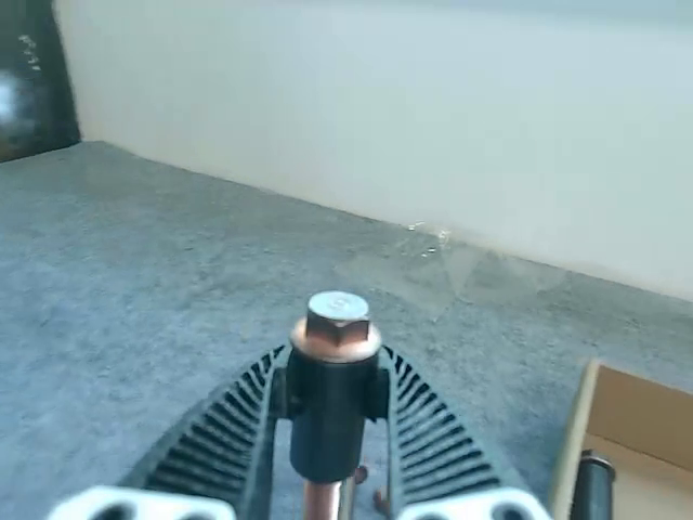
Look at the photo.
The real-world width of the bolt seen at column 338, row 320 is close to 0.014 m.
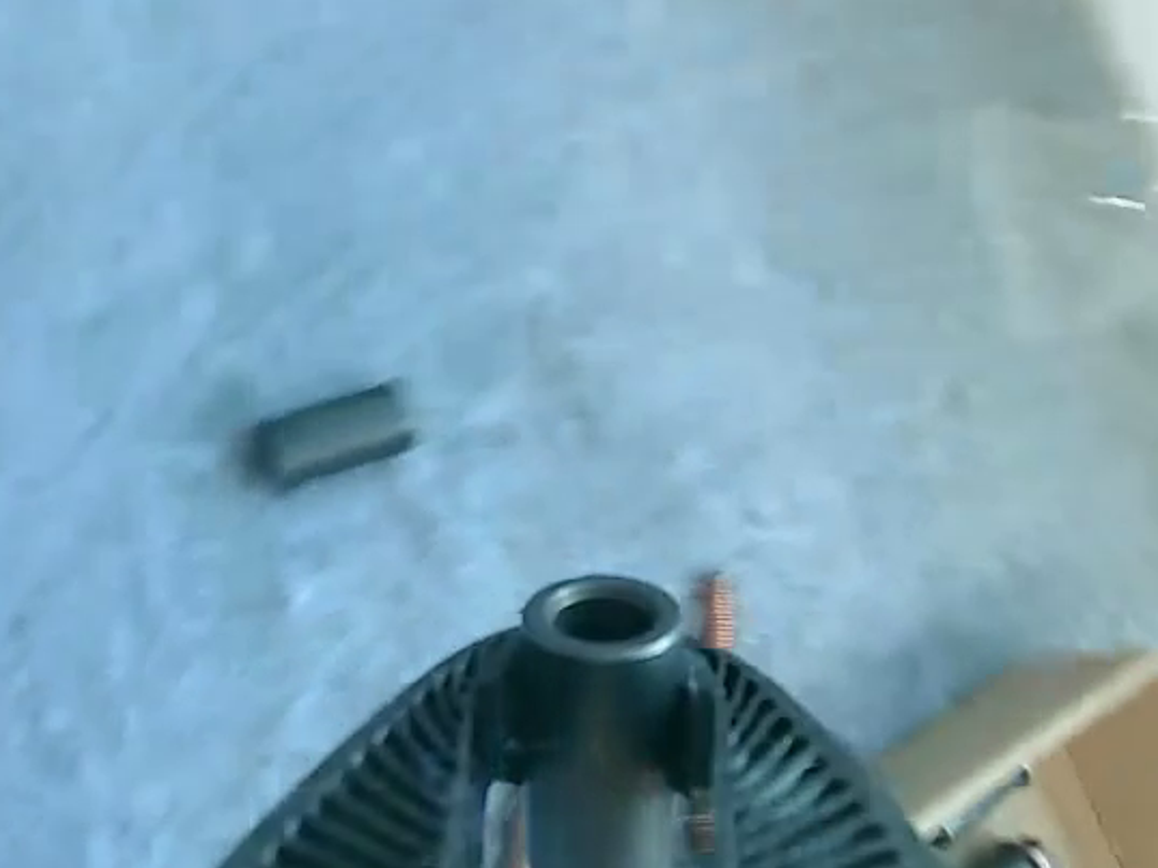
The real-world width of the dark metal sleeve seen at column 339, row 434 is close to 0.017 m.
